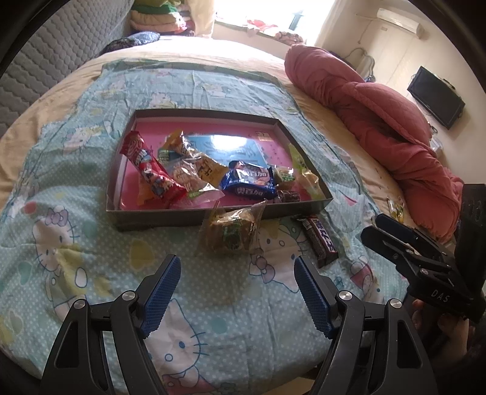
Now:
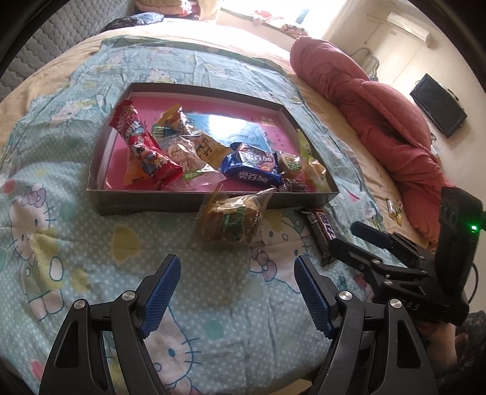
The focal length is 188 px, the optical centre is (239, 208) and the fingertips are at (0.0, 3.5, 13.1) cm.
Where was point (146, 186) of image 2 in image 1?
[157, 206]
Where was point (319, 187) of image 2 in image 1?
[313, 196]
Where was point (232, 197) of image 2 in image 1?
[229, 212]
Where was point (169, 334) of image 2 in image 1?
[180, 329]
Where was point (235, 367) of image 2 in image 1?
[238, 359]
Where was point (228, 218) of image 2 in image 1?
[226, 229]
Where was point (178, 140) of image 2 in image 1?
[181, 164]
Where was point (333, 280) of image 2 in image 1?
[332, 280]
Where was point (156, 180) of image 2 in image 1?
[165, 200]
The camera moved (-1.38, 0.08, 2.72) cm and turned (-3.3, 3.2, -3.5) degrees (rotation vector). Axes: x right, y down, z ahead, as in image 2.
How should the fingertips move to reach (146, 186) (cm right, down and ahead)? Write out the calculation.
Match in image 1: (157, 206)
Lens distortion: small
With the camera's turn undone = (157, 206) rotated by (3.3, -3.2, 3.5) degrees = (145, 189)
Parallax in y = 189 - 186 = 3 px, too small to triangulate
Depth ≈ 16.3 cm
Right of the camera ≈ -8.9 cm
Down from the camera ≈ -2.1 cm
Offset = (right, down, depth) - fingertips = (-8.9, -2.1, 16.3) - (0.0, 3.5, 13.1) = (-8.9, -5.6, 3.2) cm
Is that point where the fingertips would close? no
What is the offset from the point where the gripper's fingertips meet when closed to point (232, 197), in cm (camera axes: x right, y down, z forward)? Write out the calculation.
Match in image 1: (229, 212)
Lens distortion: small
With the camera's turn undone = (229, 212) rotated by (3.3, -3.2, 3.5) degrees = (219, 200)
Parallax in x = 219 - 232 = -13 px
Pixels from centre = 219 - 239 = -20 px
Depth = (focal length × move right - pixels from centre × move ahead) / parallax = (188 × (-1.38) - (-20) × 2.72) / (-13) = (-259.44 - (-54.4)) / (-13) = -205.04 / (-13) = 15.8 cm
Right of the camera = (x - centre x) × depth / focal length = (232 - 239) × 15.8 / 188 = -0.6 cm
Down from the camera = (y - centre y) × depth / focal length = (197 - 208) × 15.8 / 188 = -0.9 cm
Offset = (right, down, depth) - fingertips = (-0.6, -0.9, 15.8) - (0.0, 3.5, 13.1) = (-0.6, -4.4, 2.7) cm
Is that point where the fingertips would close? no
